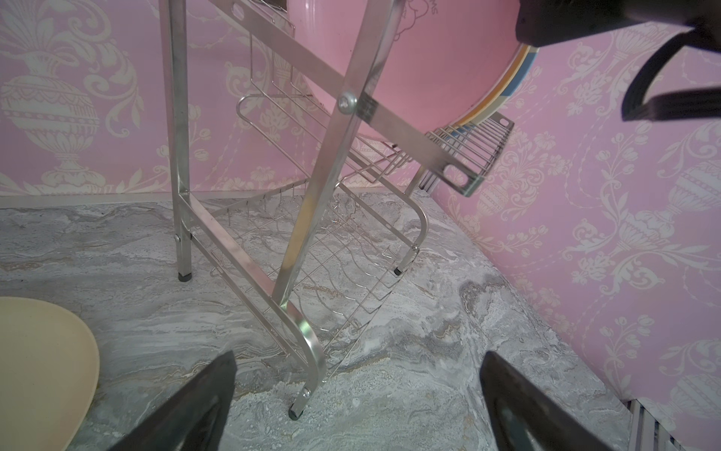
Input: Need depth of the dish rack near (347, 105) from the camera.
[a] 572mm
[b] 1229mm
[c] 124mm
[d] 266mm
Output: c
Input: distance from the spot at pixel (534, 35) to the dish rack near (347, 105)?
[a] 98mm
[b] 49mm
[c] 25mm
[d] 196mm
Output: a
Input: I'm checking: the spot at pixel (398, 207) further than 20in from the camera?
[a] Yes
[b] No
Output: a
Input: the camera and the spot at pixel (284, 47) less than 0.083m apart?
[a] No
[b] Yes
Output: a
